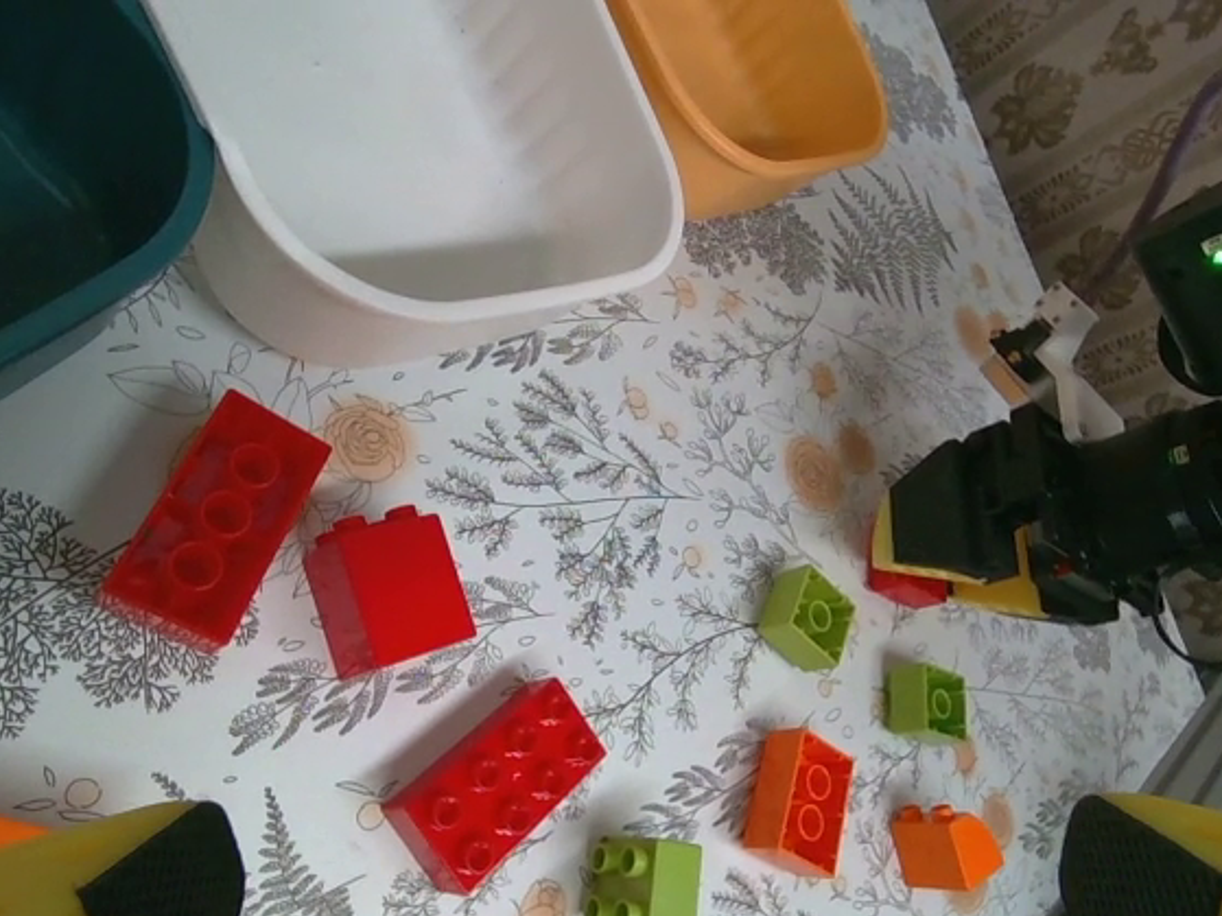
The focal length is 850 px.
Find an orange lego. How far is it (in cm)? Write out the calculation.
Position in the image: (796, 814)
Edge pixels: (787, 869), (816, 735)
Size in the image = sqrt((816 - 787)**2 + (869 - 735)**2) = 137 px
Real size ~ 5.1 cm
Depth = focal length * real size / size in the image = 850 * 5.1 / 137 = 31.6 cm
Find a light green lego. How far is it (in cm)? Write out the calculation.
Position in the image: (641, 901)
Edge pixels: (593, 886), (699, 898)
Size in the image = sqrt((699 - 593)**2 + (898 - 886)**2) = 107 px
Real size ~ 3.5 cm
Depth = focal length * real size / size in the image = 850 * 3.5 / 107 = 27.8 cm
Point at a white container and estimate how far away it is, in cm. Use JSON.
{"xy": [447, 173], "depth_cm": 31.9}
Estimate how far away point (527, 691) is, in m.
0.275
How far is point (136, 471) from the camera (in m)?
0.232
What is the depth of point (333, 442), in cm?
26.9
